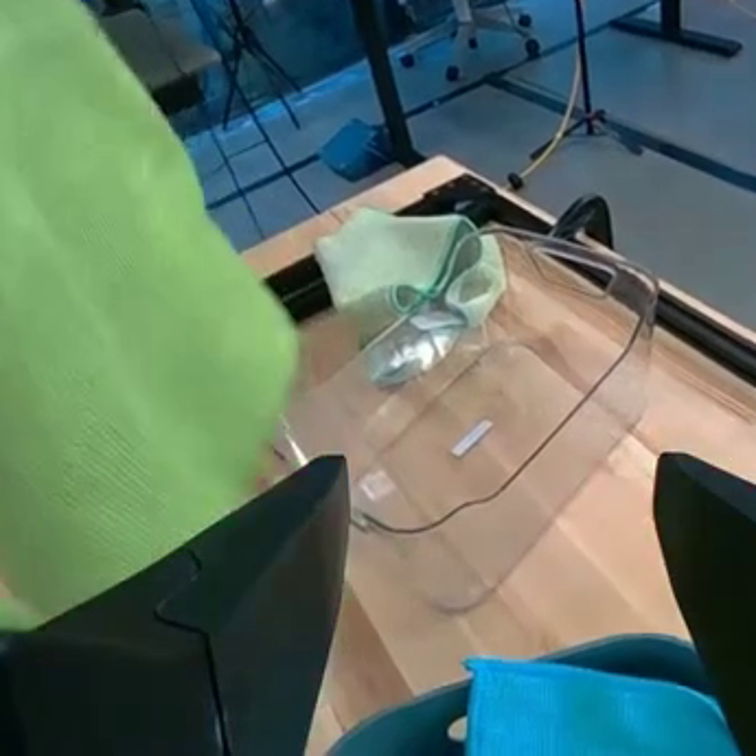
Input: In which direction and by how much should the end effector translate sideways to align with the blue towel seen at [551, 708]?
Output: 31 millimetres right
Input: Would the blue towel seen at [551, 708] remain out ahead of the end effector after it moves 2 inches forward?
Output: yes
